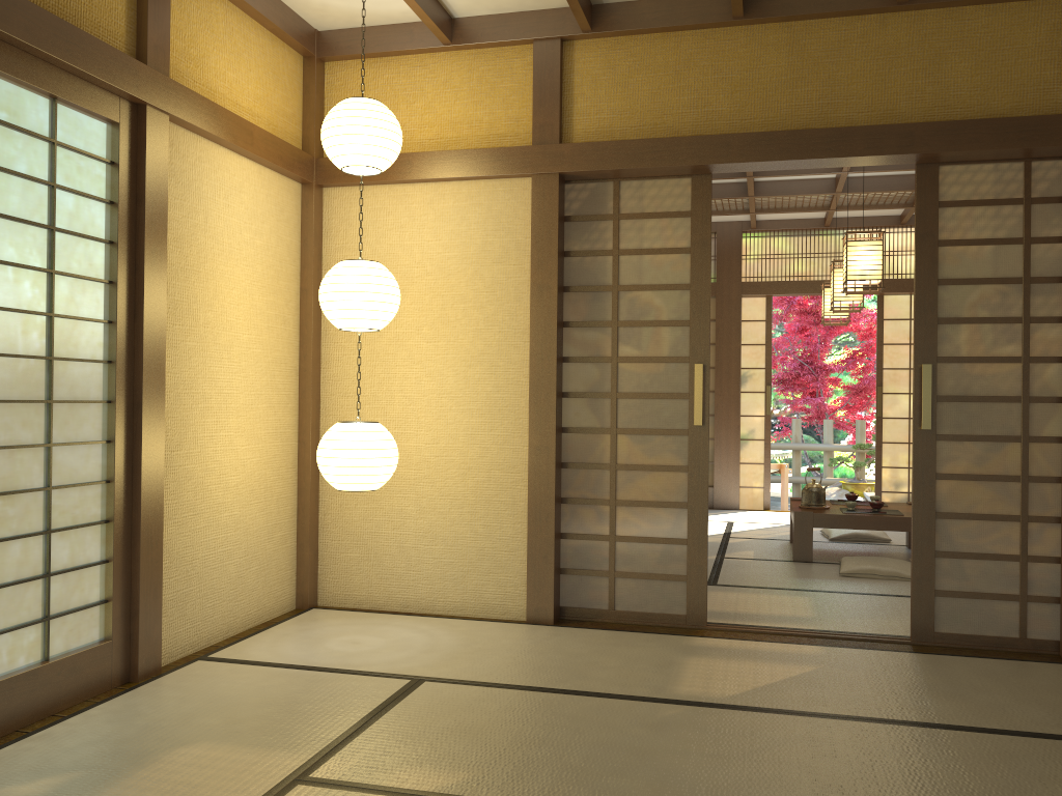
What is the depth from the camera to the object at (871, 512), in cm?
650.8
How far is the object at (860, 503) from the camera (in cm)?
706.6
